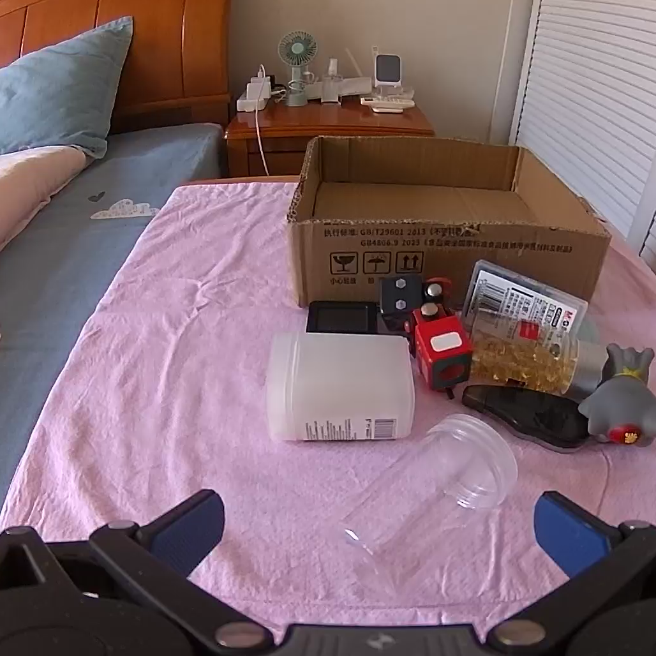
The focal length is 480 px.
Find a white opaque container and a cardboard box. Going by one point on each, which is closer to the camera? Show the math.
White opaque container: at (330, 387), depth ≈ 26.3 cm
Cardboard box: at (475, 208), depth ≈ 50.2 cm
Comparison: 26.3 < 50.2
Closer: white opaque container
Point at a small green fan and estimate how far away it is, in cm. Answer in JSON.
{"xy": [298, 46], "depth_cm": 97.7}
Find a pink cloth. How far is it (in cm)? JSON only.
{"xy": [153, 412], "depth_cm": 29.3}
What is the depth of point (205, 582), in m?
0.213
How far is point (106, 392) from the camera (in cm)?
30.2
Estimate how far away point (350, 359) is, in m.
0.276
